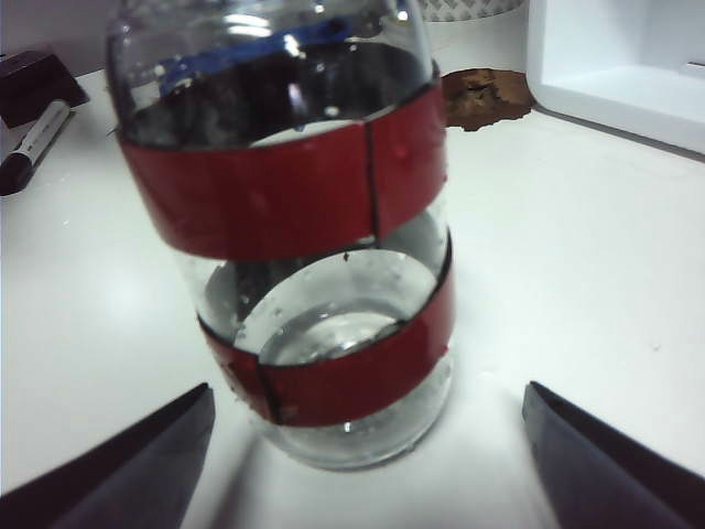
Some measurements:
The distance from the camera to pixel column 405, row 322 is 4.1 inches.
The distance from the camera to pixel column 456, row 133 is 11.3 inches.
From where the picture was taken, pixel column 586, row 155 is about 9.7 inches away.
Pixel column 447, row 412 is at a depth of 5.7 inches.
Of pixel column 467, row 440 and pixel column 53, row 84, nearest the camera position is pixel column 467, row 440.
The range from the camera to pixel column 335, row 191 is 3.1 inches.
